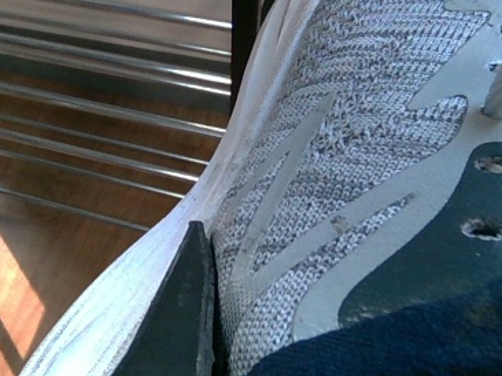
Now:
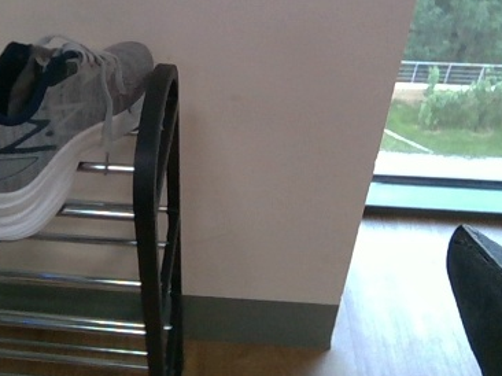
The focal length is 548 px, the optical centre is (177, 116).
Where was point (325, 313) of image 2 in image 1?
hidden
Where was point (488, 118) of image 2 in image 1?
out of view
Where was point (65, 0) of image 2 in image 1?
out of view
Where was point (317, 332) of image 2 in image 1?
hidden
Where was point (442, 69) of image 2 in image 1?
out of view
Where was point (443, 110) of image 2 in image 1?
out of view
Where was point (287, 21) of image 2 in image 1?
out of view
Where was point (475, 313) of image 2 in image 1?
on the gripper
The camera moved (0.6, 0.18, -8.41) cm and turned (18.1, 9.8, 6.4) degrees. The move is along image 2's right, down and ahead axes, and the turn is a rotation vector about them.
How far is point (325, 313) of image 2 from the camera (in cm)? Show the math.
In image 1: hidden, so can't triangulate
Depth: about 84.1 cm
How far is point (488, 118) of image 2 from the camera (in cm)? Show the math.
In image 1: out of view, so can't triangulate
Depth: about 109.8 cm
